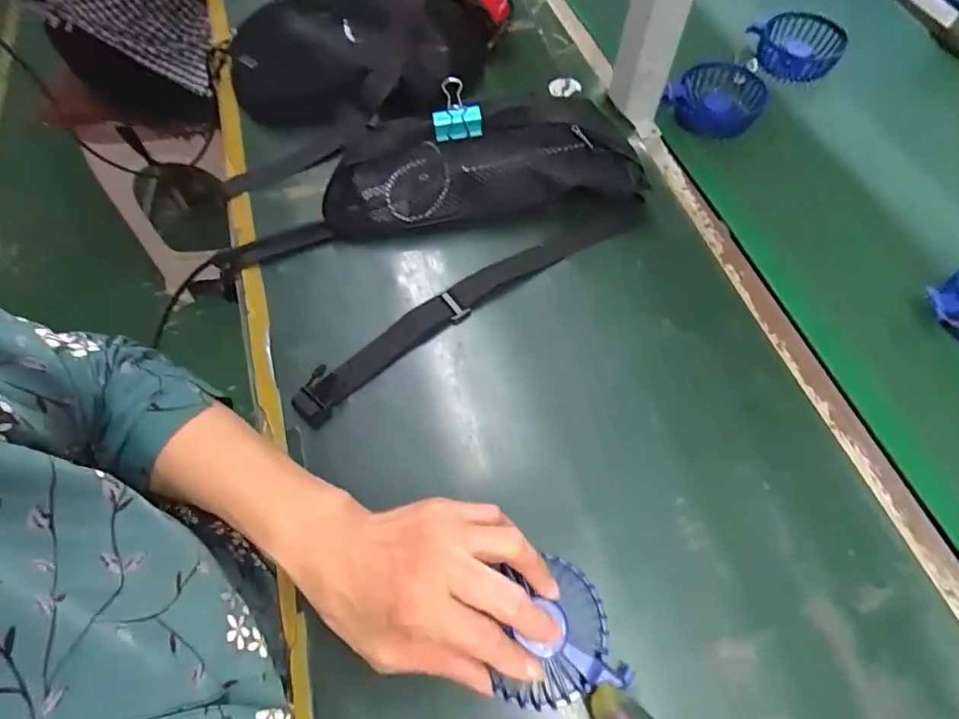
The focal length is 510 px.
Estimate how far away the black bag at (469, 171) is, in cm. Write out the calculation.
Edge pixels: (322, 204), (637, 153)
True span ~ 29.2 cm
Span in pixels = sqrt((637 - 322)**2 + (204 - 153)**2) = 319 px
Distance = focal length * true span / span in pixels = 510 * 29.2 / 319 = 46.7 cm
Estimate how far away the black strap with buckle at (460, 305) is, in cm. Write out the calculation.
Edge pixels: (294, 411), (626, 201)
True span ~ 34.1 cm
Span in pixels = sqrt((626 - 294)**2 + (411 - 201)**2) = 393 px
Distance = focal length * true span / span in pixels = 510 * 34.1 / 393 = 44.3 cm
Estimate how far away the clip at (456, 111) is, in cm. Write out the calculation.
Edge pixels: (455, 76), (455, 141)
True span ~ 5.7 cm
Span in pixels = 141 - 76 = 65 px
Distance = focal length * true span / span in pixels = 510 * 5.7 / 65 = 44.7 cm
